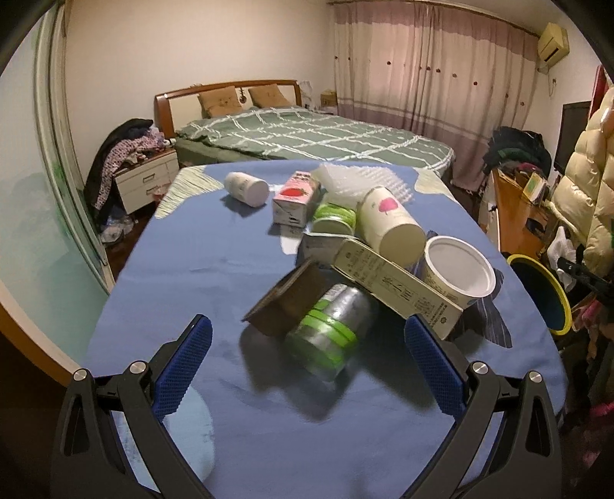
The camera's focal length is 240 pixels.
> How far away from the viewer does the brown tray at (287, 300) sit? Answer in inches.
6.7 inches
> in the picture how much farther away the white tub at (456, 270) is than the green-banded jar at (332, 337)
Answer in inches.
3.4 inches
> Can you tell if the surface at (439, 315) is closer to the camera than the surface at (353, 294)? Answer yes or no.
Yes
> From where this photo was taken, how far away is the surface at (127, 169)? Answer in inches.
54.7 inches
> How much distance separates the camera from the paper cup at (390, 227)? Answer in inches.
8.6 inches
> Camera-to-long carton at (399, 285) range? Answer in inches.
7.0 inches
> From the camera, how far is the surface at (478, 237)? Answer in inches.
13.8 inches
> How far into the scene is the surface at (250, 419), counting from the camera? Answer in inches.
5.9 inches
